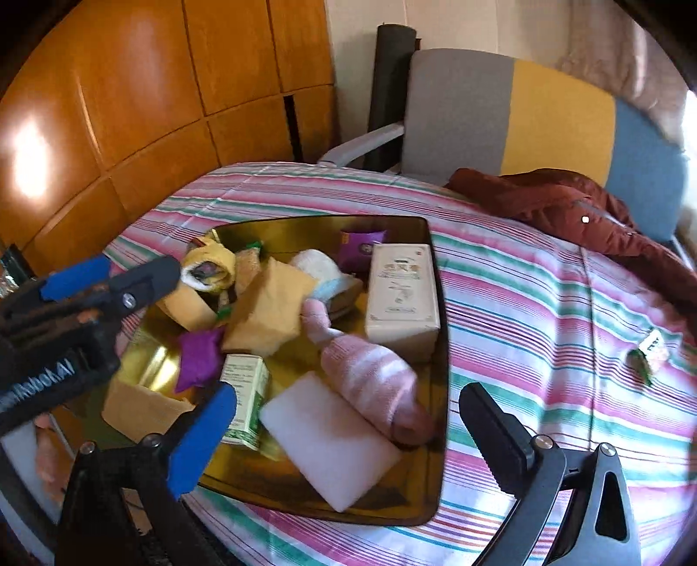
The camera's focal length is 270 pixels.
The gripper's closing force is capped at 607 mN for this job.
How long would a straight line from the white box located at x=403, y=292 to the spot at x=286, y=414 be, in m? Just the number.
0.126

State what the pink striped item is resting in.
The pink striped item is in the gold tray.

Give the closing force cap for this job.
607 mN

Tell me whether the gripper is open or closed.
The gripper is open.

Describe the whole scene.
A gold tray filled with assorted small items, including boxes, purple packets and rolled fabric, sits on a table with a striped cloth. A rust-red garment lies near the far edge, with a grey, yellow and blue chair back behind it. Black gripper parts with blue pads reach in from the edges, and curved wooden panels stand on the left.

